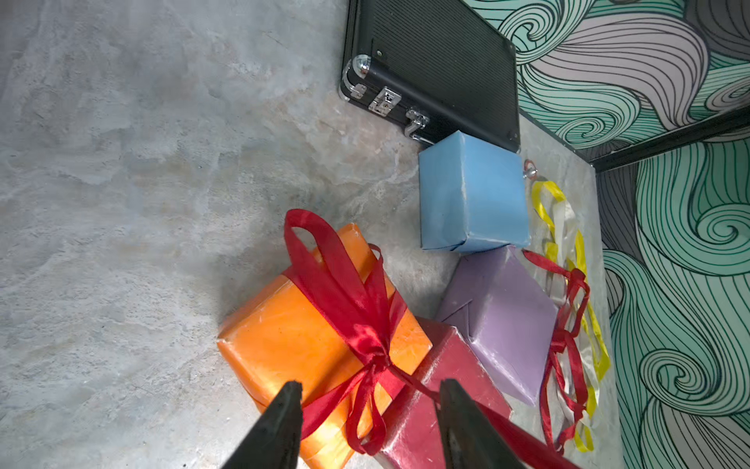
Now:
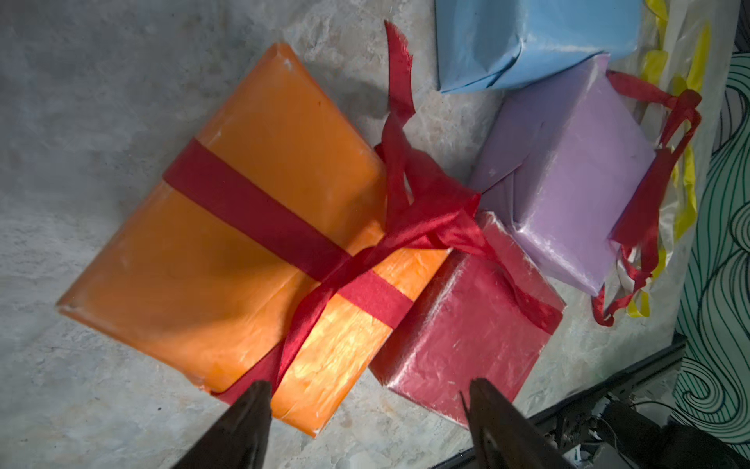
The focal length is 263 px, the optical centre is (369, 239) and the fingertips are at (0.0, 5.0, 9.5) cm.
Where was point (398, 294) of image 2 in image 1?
[397, 372]
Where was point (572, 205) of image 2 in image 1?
[506, 331]
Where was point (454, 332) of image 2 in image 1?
[432, 413]
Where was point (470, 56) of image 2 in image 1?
[440, 234]
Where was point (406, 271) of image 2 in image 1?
[404, 356]
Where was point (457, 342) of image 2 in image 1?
[434, 423]
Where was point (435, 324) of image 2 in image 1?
[419, 403]
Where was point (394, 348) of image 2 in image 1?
[391, 416]
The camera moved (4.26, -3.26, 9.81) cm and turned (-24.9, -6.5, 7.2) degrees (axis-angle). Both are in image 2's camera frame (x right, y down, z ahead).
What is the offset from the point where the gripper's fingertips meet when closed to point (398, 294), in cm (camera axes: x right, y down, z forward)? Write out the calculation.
In image 1: (397, 372)
Lens distortion: small, but non-square pixels can throw off triangulation
Depth: about 15.5 cm
Right of the camera: about 1.7 cm
Down from the camera: about 3.0 cm
From the fingertips = (right, down, depth) - fingertips = (1.7, 3.0, 15.5) - (0.0, 5.0, 9.5) = (1.7, -2.0, 6.0) cm
Between the fingers? no
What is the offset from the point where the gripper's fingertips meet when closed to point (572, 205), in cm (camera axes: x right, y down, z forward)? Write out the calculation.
In image 1: (506, 331)
Lens distortion: small
Without the rotation = (506, 331) rotated by (24.9, 6.5, -7.2) degrees = (544, 195)
Shift in x = 544 - 572 = -28 px
Pixels from centre = 544 - 369 = 175 px
Depth = (focal length * move right - pixels from centre * move ahead) / shift = (263 * 4.26 - 175 * 9.81) / (-28) = (1120.38 - 1716.75) / (-28) = -596.37 / (-28) = 21.3 cm
Right of the camera: about 16.5 cm
Down from the camera: about -2.6 cm
From the fingertips = (right, down, depth) - fingertips = (16.5, -2.6, 21.3) - (0.0, 5.0, 9.5) = (16.5, -7.6, 11.8) cm
Between the fingers? no
